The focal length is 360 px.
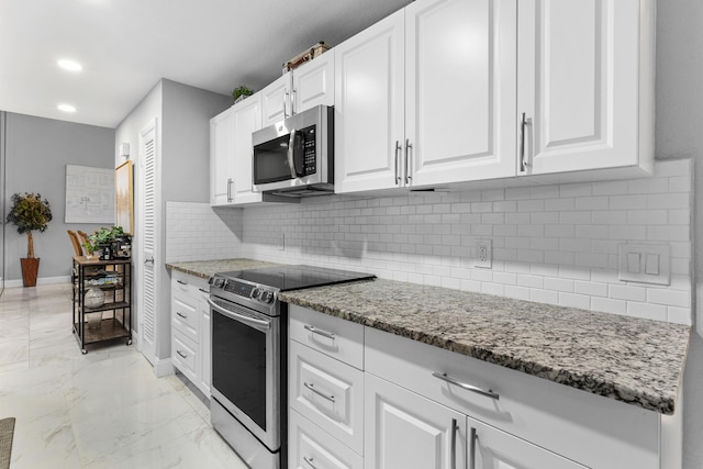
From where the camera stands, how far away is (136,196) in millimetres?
3529

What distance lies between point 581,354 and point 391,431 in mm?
633

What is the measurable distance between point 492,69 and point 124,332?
13.2 ft

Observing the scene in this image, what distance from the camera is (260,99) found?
8.11 feet

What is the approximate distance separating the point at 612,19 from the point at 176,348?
3.16 meters

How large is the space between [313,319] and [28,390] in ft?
8.45

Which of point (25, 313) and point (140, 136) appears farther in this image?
point (25, 313)

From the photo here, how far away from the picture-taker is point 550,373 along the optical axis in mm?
773

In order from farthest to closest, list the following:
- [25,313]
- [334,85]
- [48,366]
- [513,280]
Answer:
[25,313] → [48,366] → [334,85] → [513,280]

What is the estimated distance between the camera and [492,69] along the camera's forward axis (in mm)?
1269

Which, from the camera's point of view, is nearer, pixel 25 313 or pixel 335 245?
pixel 335 245

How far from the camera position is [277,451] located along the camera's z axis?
5.39 ft

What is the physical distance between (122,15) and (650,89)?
262 centimetres

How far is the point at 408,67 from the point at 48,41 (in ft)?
8.27

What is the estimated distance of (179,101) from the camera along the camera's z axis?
9.92 feet

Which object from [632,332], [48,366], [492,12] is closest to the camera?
[632,332]

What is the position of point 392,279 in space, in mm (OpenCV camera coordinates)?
(235, 257, 2051)

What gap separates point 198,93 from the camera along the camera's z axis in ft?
10.3

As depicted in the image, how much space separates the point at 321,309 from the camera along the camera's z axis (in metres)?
1.39

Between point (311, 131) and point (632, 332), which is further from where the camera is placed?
point (311, 131)

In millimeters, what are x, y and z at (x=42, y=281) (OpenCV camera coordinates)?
(-5420, 828, 6297)

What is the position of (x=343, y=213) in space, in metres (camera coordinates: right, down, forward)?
(-0.05, -0.14, 2.37)

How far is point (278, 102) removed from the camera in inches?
91.0
